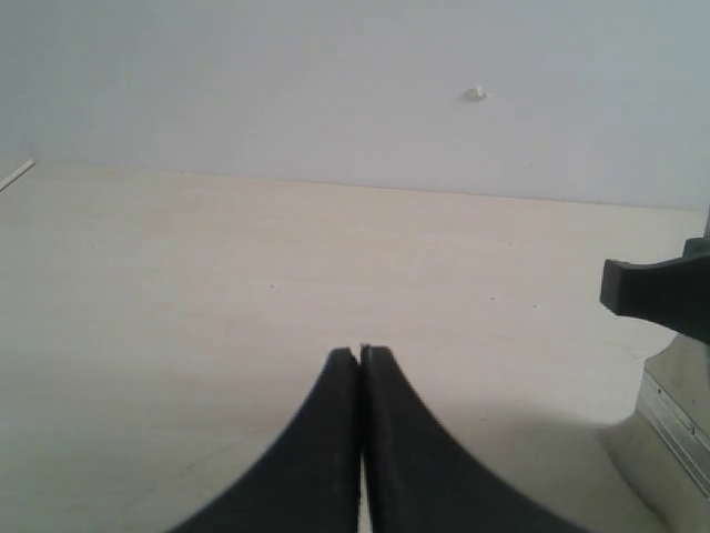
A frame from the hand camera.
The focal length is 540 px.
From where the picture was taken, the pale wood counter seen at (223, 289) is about 478mm away.
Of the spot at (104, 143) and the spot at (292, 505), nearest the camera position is the spot at (292, 505).
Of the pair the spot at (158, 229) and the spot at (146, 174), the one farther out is the spot at (146, 174).
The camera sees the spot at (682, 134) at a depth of 637mm.
